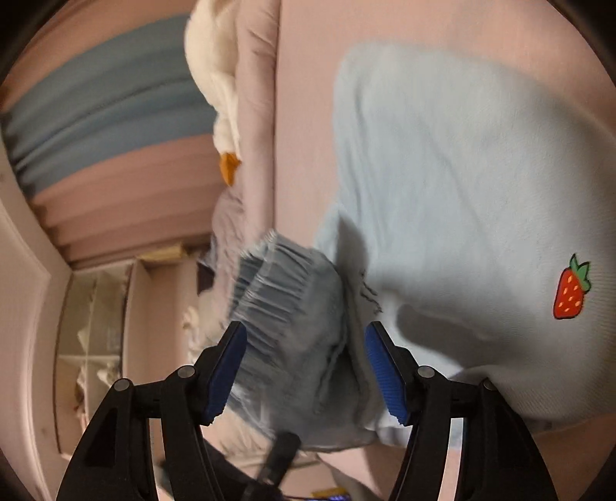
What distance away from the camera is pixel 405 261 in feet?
0.40

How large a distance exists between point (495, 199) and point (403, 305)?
0.08 metres

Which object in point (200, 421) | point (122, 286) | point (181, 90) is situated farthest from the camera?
point (122, 286)

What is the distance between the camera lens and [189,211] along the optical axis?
4.383 ft

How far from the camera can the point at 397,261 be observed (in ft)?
0.43

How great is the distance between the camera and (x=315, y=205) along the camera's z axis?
0.27 m

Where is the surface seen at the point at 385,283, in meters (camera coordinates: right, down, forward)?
(0.049, 0.012, 0.142)

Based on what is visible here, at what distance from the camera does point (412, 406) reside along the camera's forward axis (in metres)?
0.07

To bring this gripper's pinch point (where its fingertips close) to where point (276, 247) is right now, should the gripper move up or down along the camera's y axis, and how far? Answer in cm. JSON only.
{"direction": "up", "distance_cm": 4.7}

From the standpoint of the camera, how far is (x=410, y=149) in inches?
3.96

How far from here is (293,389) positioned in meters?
0.14

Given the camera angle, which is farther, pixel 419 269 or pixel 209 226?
pixel 209 226

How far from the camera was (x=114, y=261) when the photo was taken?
1230 millimetres

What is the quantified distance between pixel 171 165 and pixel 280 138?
42.72 inches

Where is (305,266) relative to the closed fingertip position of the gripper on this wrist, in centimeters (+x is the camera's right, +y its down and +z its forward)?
(-0.2, -3.5, 3.4)

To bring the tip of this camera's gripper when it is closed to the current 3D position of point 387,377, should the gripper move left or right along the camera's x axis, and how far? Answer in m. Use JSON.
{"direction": "right", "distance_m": 0.032}

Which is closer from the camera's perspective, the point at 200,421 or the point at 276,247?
the point at 200,421

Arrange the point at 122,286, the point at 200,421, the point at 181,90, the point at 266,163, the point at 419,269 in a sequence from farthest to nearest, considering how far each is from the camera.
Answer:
the point at 122,286 → the point at 181,90 → the point at 266,163 → the point at 419,269 → the point at 200,421

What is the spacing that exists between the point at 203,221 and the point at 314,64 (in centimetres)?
141.7

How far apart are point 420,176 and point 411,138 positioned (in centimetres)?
2.0

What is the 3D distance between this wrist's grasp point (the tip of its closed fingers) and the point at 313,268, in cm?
5.0

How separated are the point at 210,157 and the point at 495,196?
140.3 centimetres

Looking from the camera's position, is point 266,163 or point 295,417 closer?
point 295,417

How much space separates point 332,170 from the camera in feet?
0.69

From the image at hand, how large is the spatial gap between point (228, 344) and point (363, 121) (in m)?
0.15

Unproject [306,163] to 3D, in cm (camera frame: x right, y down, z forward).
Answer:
(-0.1, -12.3, 27.5)

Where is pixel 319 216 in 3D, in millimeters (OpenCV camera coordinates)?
(14, -54, 270)
